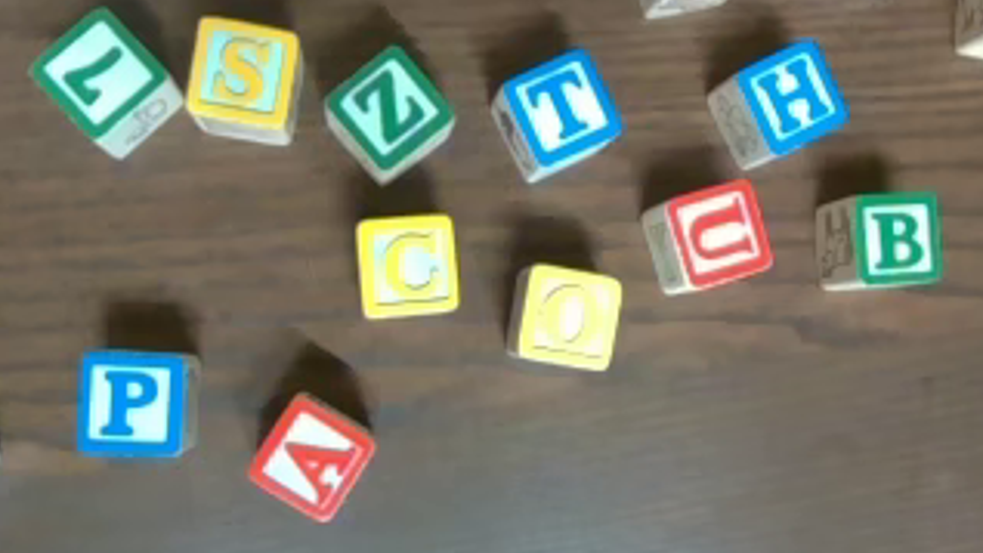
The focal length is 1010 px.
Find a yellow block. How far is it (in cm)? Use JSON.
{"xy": [412, 288], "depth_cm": 31.2}
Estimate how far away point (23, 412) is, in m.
0.324
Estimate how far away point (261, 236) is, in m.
0.336
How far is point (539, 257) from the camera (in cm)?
34.9
